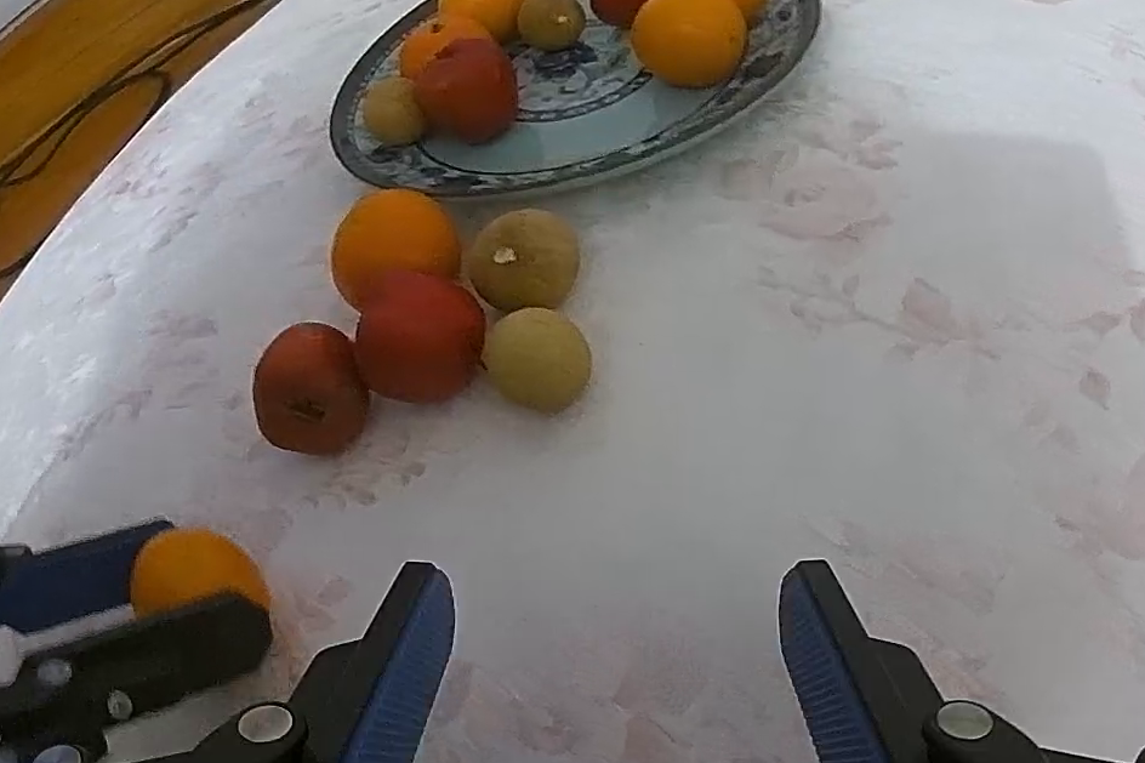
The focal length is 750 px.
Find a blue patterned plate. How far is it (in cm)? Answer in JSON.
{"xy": [594, 115], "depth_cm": 22.8}
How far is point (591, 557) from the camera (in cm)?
15.2
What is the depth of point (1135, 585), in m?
0.117
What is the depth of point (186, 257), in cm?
25.4
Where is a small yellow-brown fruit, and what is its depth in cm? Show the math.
Position in the image: (534, 351)
Opposite edges: (487, 341), (589, 376)
Size in the image = sqrt((589 - 487)^2 + (376 - 341)^2) = 108 px
Real size: about 2.4 cm
Depth = focal length * real size / size in the image = 750 * 2.4 / 108 = 16.7 cm
